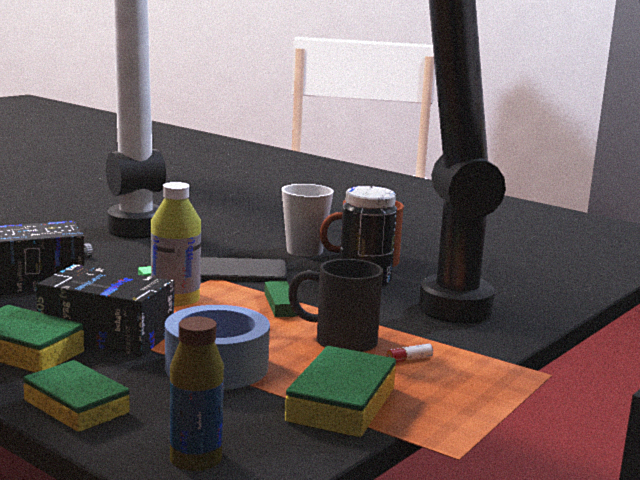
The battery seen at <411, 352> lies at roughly 99.5 centimeters from the camera.
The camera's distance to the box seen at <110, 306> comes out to 97.4 centimeters.
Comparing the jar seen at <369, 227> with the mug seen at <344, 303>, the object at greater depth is the jar.
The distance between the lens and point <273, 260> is 128.3 centimeters.
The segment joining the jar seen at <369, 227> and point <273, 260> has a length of 16.3 centimeters.
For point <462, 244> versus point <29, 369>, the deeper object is point <462, 244>.
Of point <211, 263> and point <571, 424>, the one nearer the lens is point <211, 263>.
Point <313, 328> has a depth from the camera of 107.5 centimeters.
